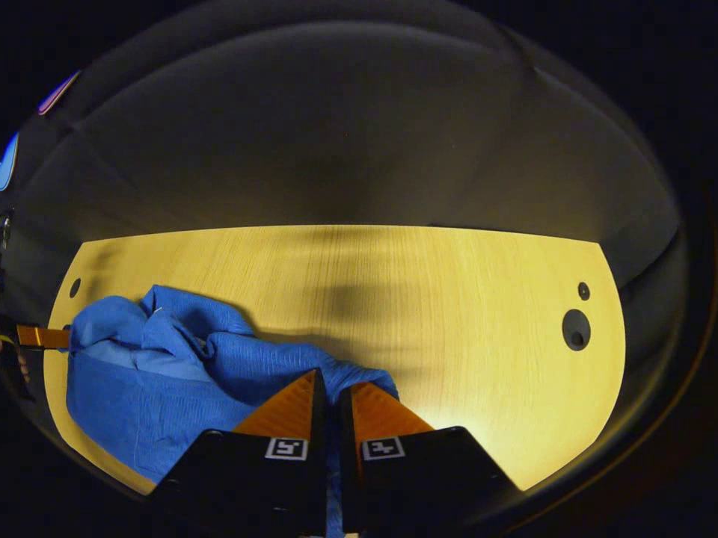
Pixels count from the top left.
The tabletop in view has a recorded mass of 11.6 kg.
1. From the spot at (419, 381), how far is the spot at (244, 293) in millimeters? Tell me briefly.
Looks like 182 millimeters.
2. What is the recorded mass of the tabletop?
11.6 kg
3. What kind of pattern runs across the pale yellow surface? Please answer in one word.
Woodgrain
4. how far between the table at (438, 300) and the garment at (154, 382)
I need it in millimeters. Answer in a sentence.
They're about 261 millimeters apart.
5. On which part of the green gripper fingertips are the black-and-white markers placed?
The fingertips are orange and black, not green.
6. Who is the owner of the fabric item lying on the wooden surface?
The photo does not show who owns it.
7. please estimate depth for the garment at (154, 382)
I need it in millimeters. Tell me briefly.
Close to 122 millimeters.
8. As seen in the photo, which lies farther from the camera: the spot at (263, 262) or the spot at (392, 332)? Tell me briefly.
The spot at (263, 262), by depth.
